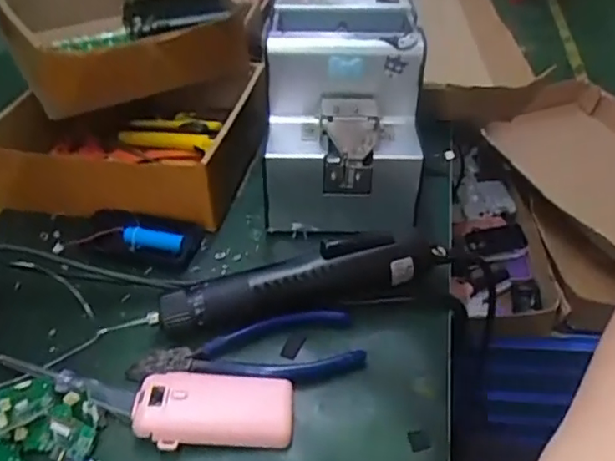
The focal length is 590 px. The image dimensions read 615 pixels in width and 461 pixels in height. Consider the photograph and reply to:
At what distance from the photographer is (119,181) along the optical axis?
0.477 metres

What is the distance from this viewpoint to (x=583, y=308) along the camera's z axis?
31.79 inches

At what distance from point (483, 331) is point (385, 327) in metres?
0.429

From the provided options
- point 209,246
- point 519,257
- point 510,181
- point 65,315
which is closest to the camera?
point 65,315

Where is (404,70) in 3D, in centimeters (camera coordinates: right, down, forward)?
(7.6, -12.4, 46.1)

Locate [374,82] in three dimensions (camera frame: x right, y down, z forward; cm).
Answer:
(5.3, -11.8, 47.1)

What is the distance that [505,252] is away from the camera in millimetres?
927

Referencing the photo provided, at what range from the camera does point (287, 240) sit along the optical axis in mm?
500

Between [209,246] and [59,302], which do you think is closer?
[59,302]

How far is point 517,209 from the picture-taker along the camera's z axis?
40.02 inches

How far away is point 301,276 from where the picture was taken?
41.0 centimetres

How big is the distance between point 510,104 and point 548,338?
373 millimetres

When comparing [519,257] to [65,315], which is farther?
[519,257]

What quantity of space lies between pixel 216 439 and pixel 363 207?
0.701 ft

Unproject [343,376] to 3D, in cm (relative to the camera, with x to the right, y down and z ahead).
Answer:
(2.4, 9.6, 38.9)

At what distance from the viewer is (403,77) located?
0.464 metres

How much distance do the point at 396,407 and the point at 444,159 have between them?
30.1cm

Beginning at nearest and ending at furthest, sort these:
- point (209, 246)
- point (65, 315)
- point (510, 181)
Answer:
point (65, 315), point (209, 246), point (510, 181)

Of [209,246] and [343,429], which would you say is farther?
[209,246]

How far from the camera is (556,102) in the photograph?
1168mm

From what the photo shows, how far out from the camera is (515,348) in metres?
0.842

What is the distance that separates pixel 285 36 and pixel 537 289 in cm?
62.2

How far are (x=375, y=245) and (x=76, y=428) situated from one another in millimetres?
227
